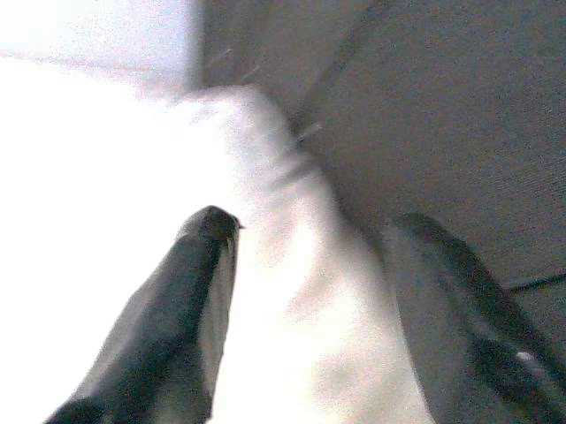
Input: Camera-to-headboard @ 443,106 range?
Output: Maybe 9.1 in.
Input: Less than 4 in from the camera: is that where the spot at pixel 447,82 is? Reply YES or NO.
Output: NO
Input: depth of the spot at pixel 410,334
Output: Roughly 3.1 in.
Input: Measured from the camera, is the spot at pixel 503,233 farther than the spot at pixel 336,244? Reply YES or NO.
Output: NO
